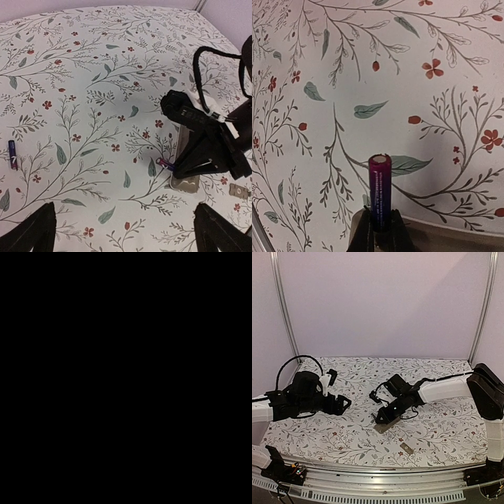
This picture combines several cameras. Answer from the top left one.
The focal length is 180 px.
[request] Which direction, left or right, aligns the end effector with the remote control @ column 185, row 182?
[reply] right
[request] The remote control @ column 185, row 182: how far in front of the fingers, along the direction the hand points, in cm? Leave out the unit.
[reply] 13.4
